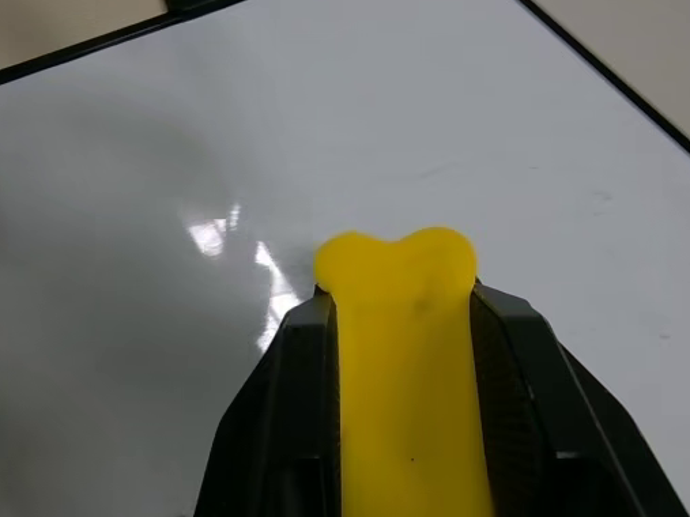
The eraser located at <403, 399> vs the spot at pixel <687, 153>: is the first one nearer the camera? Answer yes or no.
yes
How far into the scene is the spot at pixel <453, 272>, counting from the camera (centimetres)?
~9.8 centimetres
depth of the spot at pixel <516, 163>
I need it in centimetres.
~14.2 centimetres
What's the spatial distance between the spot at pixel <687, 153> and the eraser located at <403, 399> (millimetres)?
~116 millimetres
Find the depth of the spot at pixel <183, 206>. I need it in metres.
~0.130 metres
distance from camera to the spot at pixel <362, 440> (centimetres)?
~8.5 centimetres
